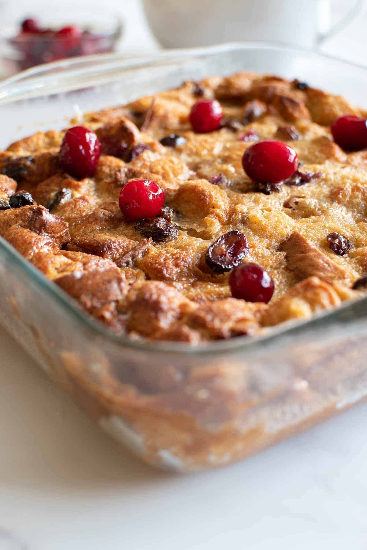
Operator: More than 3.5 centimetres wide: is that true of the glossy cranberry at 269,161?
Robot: No.
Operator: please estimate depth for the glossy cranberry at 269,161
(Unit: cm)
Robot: 34.5 centimetres.
